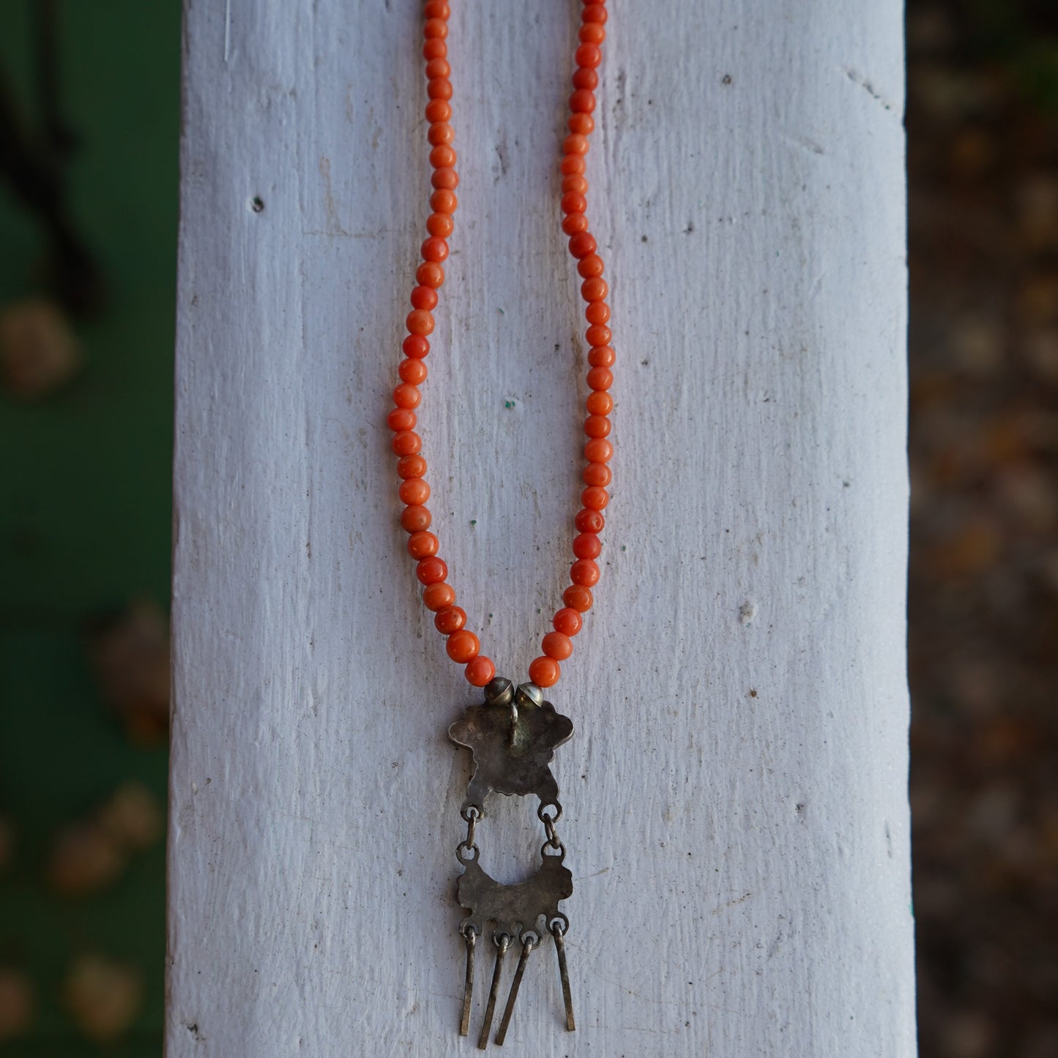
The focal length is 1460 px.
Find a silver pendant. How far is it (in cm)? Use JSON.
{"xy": [531, 901], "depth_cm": 22.2}
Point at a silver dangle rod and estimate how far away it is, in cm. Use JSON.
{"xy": [493, 991], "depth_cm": 22.0}
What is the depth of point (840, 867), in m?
0.226
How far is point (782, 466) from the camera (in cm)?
23.5
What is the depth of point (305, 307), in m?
0.236
